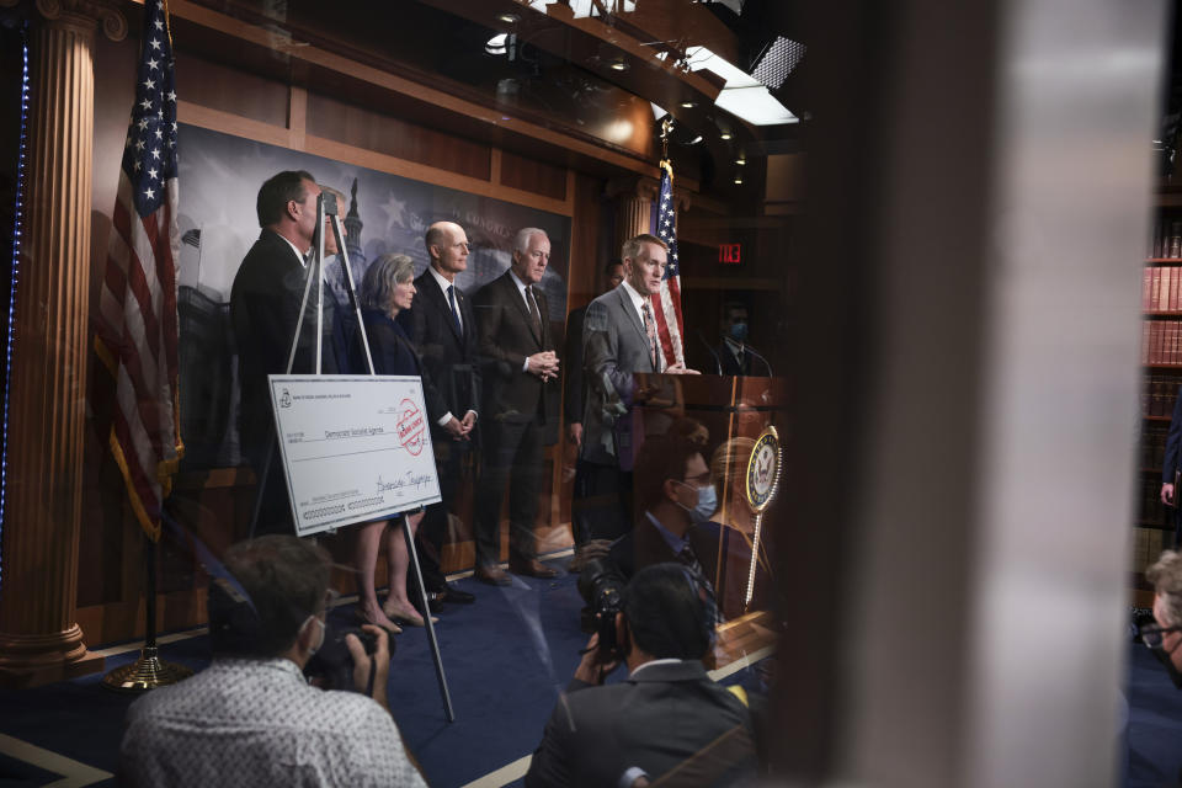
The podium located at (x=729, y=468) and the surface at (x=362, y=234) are 2.79 m apart.
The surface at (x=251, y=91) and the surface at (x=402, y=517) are 2.65 m apart.
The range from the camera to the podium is 5.04 m.
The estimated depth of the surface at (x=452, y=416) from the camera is 6.62 m.
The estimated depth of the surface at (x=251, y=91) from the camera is 7.12 m.
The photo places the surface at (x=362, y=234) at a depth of 6.77 m.
